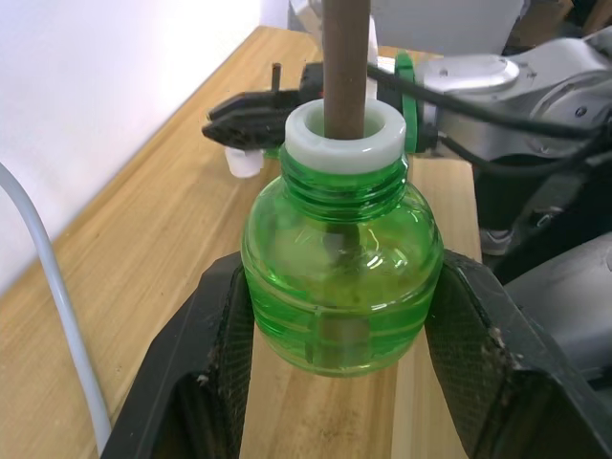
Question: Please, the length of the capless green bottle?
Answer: 59 mm.

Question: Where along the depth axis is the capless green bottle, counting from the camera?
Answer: 70 mm.

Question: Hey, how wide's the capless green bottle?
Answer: 41 mm.

